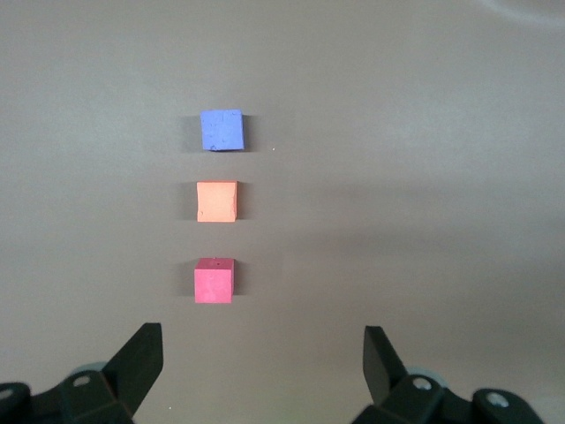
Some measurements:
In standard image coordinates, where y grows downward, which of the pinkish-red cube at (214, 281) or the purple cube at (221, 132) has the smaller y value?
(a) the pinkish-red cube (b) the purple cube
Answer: (b)
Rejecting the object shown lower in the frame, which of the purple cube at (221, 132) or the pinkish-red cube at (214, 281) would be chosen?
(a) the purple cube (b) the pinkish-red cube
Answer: (a)
